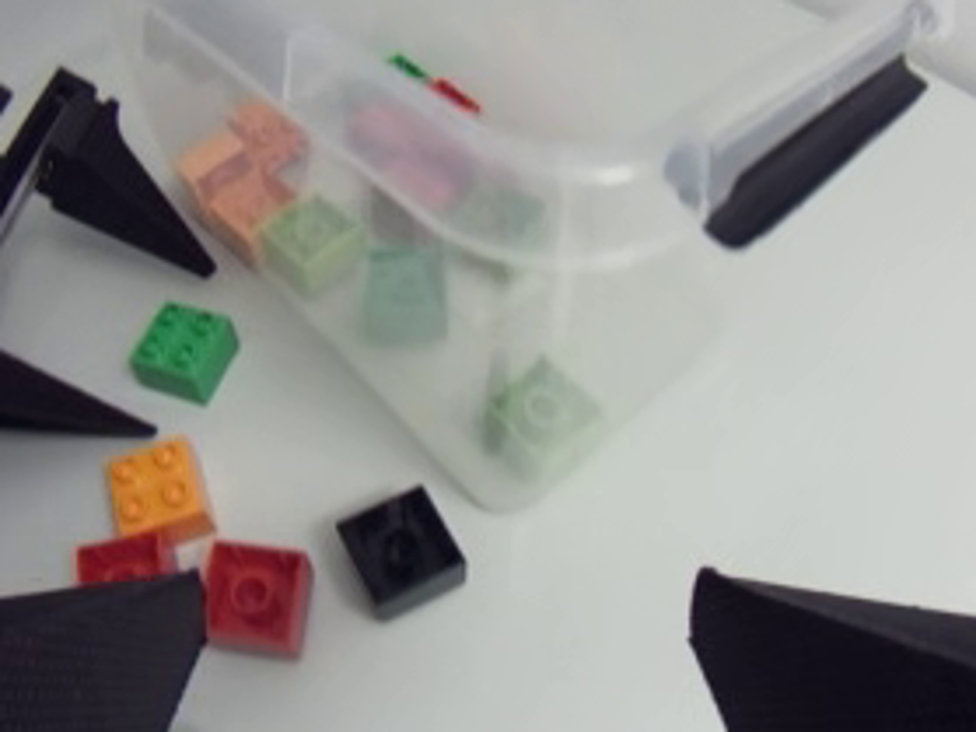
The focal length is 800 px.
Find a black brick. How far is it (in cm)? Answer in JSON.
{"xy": [404, 541], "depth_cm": 25.5}
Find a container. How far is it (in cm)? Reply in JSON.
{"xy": [774, 131], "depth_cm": 14.2}
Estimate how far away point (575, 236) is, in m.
0.12
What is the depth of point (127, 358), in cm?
31.5
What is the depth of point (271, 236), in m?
0.28
